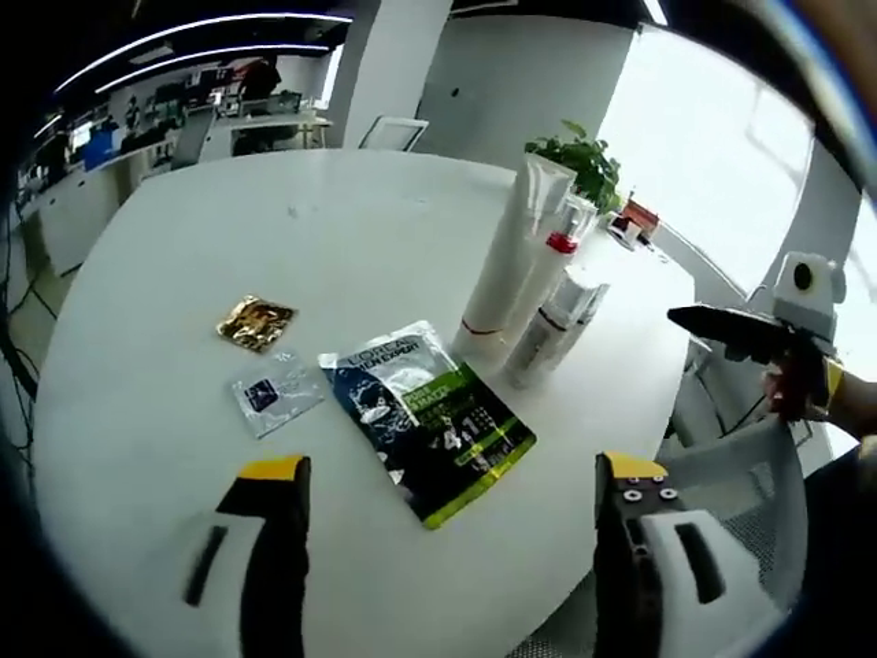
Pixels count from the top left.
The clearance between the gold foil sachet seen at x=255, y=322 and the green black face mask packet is 2.0 inches.
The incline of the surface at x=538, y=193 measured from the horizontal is 81°.
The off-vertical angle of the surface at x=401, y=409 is 88°.
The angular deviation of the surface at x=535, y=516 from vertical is 90°.
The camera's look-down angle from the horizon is 41°.
